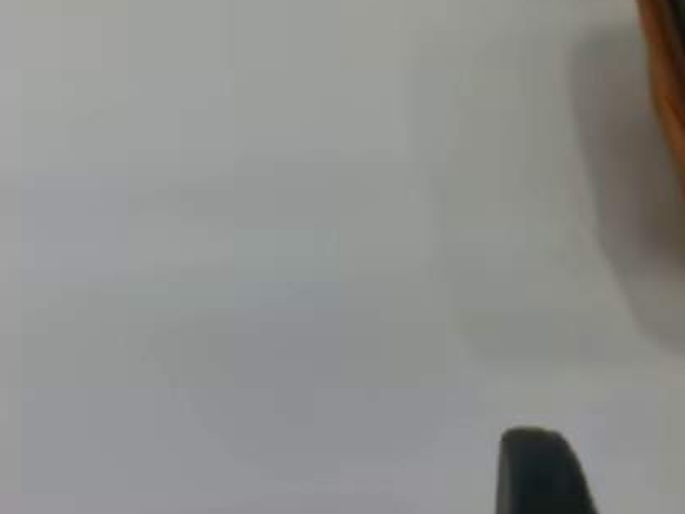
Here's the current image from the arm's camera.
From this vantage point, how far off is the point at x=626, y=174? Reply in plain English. From the lens, the point at x=626, y=174 is about 56.5 cm away.
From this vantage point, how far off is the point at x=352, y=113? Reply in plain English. The point at x=352, y=113 is at a depth of 57.9 cm.
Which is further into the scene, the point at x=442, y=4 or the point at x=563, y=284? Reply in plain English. In terms of distance to the camera, between the point at x=442, y=4 and the point at x=563, y=284 the larger belongs to the point at x=442, y=4.
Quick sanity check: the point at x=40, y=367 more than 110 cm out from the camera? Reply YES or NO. NO.
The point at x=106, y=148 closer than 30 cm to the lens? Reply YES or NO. NO.
